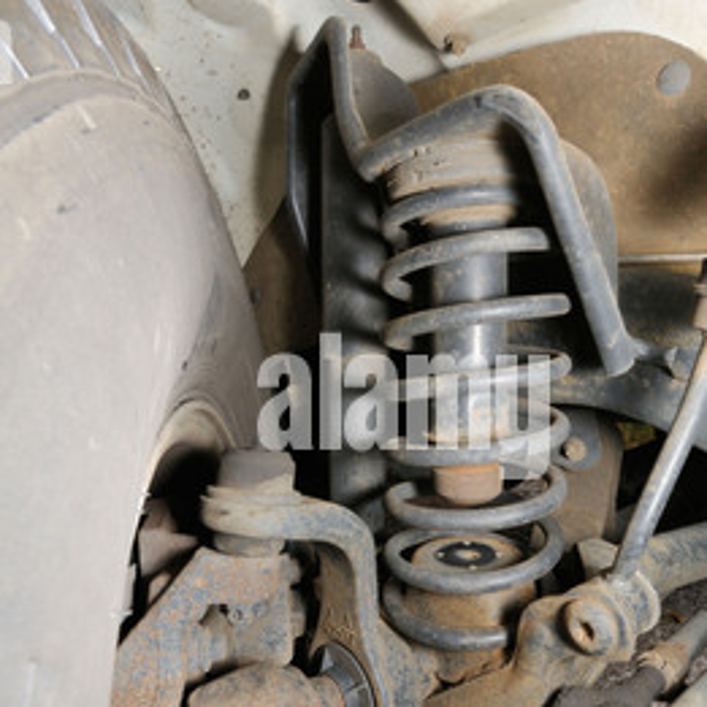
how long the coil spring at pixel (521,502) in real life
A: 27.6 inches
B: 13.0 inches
B

